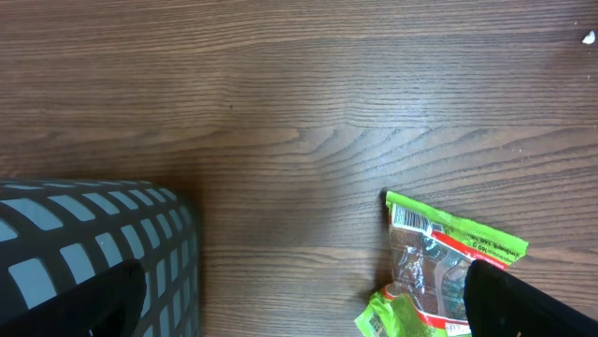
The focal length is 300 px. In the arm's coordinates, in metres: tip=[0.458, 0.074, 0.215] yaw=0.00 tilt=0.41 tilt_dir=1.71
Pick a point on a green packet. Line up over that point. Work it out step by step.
Green packet: pixel (439, 240)
Spot straight below the gripper: (311, 191)
Gap right in the picture ≈ 0.117 m
Gap up in the picture ≈ -0.037 m
Picture right, in the arm's axes = (cos(yaw), sin(yaw)) = (cos(0.00), sin(0.00)) = (1.000, 0.000)
Picture up, in the arm's axes = (-sin(yaw), cos(yaw)) = (0.000, 1.000)
Move = gap right × picture right + gap up × picture up = 0.117 × (1.000, 0.000) + (-0.037) × (0.000, 1.000) = (0.117, -0.037) m
Goal = tip + move = (0.458, 0.074) + (0.117, -0.037) = (0.575, 0.037) m
Distance to move = √(0.117² + (-0.037)²) = 0.123 m
Already lined up (within 0.02 m)? 0.123 ≥ 0.02, so no
